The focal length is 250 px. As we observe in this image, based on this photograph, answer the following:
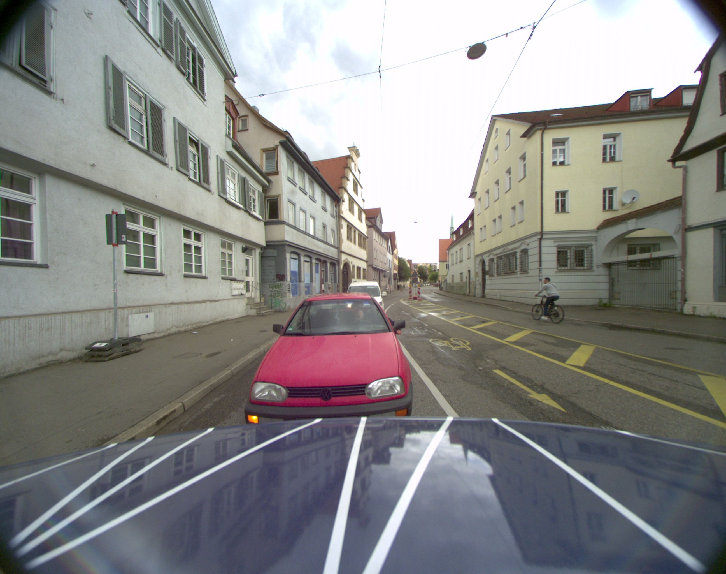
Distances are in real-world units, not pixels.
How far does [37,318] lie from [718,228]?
19754mm

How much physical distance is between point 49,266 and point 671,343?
14.6m

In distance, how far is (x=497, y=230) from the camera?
72.9 ft

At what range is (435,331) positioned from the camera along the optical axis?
8.93m

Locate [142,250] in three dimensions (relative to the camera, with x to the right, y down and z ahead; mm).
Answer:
(-5872, -1036, 6759)

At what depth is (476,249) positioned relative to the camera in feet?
88.4

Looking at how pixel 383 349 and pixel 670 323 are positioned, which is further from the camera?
pixel 670 323

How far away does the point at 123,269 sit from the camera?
626 centimetres

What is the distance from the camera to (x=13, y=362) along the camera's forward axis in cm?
412

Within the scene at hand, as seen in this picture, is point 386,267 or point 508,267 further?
point 386,267

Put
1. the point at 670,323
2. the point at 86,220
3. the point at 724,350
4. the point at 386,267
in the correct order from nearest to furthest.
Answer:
the point at 86,220
the point at 724,350
the point at 670,323
the point at 386,267

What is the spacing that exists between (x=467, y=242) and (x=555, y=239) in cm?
1544

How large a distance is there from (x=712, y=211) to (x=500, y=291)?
1198 cm

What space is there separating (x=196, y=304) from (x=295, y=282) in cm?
712

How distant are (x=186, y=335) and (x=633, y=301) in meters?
22.5

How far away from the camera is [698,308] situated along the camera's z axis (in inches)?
396

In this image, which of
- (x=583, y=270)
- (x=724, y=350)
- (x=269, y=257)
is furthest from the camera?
(x=583, y=270)

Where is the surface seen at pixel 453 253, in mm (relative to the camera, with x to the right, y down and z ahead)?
(13539, -5450, 38598)

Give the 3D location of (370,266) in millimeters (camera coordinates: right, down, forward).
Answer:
(921, -3436, 37602)

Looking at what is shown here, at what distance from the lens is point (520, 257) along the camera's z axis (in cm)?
1771

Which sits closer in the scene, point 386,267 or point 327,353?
point 327,353

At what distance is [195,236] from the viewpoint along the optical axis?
8819mm

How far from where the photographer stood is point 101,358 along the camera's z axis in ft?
15.9
